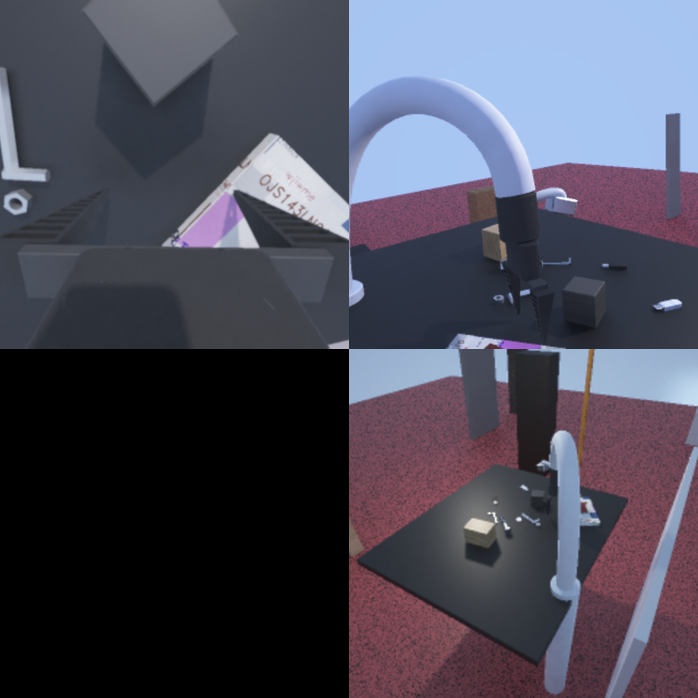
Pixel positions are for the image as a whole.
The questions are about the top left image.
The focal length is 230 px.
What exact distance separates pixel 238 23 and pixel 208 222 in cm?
14.1

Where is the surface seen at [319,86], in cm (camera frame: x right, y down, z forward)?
(10.4, -6.3, 16.9)

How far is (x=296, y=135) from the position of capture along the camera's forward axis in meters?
0.179

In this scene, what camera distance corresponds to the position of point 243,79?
6.42 inches

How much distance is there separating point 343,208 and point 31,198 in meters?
0.247

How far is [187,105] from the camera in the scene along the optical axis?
6.50 inches

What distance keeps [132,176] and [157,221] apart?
0.044 m

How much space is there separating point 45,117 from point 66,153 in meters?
0.028

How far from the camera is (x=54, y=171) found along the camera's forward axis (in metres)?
0.171

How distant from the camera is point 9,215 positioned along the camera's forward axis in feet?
0.587

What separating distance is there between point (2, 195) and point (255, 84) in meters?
0.208

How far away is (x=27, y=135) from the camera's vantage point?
16.1cm

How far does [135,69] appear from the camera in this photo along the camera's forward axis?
10.8 centimetres

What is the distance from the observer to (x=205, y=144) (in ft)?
0.574

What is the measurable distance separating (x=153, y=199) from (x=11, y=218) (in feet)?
0.381

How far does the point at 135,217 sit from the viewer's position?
0.189 m

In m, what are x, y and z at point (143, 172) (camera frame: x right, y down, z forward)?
(-0.025, -0.002, 0.177)

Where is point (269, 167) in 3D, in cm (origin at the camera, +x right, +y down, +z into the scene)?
(6.9, -0.5, 17.1)

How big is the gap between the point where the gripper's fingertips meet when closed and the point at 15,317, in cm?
19.7
